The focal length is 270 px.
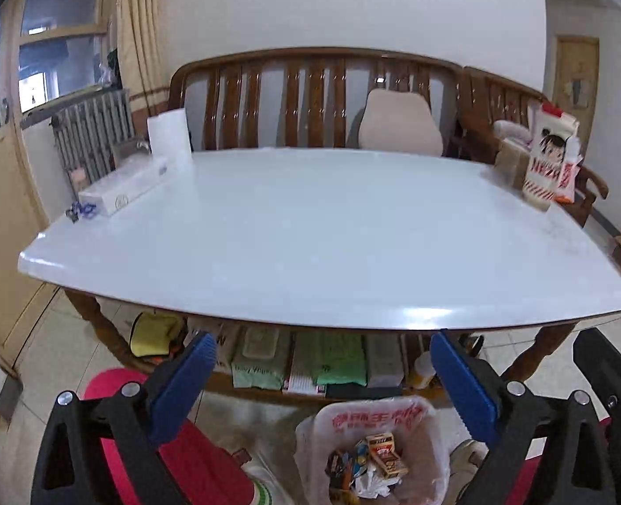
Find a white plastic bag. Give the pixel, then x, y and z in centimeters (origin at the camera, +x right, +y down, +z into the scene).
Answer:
(418, 426), at (19.6, 32.3, 39.5)

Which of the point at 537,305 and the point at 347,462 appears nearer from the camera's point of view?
the point at 537,305

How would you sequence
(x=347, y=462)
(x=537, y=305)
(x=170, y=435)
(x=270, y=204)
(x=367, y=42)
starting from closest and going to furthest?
(x=170, y=435)
(x=537, y=305)
(x=270, y=204)
(x=347, y=462)
(x=367, y=42)

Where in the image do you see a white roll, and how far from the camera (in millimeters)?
(169, 135), 472 millimeters

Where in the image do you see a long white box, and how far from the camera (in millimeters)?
(122,189), 378 millimeters

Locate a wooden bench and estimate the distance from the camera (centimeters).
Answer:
[299, 101], 125.3 centimeters

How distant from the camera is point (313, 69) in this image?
117.3 cm

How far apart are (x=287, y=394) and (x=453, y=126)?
1484 mm

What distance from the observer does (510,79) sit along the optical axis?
102.1 cm

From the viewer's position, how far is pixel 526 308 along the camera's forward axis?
19.9 cm

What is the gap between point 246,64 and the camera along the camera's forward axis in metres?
1.18

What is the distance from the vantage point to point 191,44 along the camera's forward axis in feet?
3.60

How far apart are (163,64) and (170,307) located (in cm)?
159.3

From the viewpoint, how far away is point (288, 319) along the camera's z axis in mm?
215

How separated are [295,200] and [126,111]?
4.085ft

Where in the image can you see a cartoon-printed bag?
(550, 153)

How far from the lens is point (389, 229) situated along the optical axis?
12.07 inches

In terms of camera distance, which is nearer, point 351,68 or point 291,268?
point 291,268

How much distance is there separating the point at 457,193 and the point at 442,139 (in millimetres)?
1160

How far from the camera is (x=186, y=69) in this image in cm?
114.1

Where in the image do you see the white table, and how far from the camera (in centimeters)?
[307, 241], 29.1 centimeters

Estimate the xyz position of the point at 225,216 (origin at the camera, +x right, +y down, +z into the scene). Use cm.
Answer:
(-11.0, -4.6, 33.9)

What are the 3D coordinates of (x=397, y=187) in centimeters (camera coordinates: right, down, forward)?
(13.7, -10.3, 40.4)
